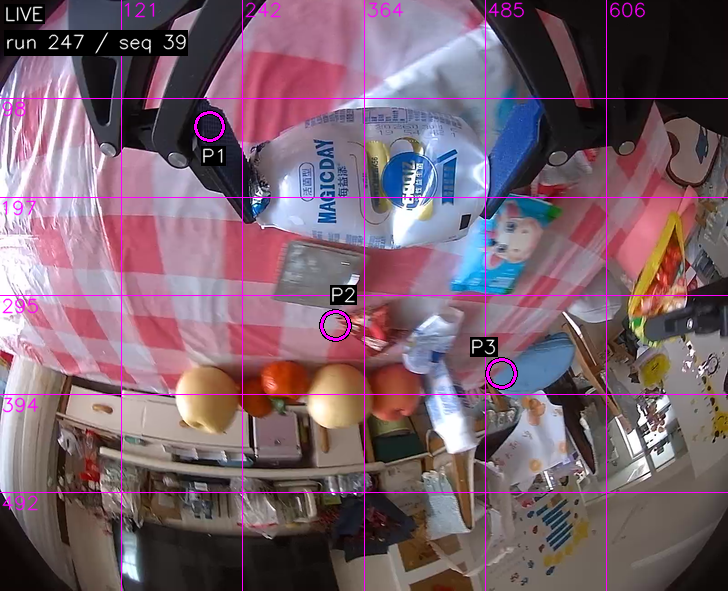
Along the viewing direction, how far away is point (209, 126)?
6.3 centimetres.

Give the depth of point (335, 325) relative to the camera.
28.3 centimetres.

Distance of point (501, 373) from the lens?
72.6 centimetres.

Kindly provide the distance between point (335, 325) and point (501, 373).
64.4 centimetres.

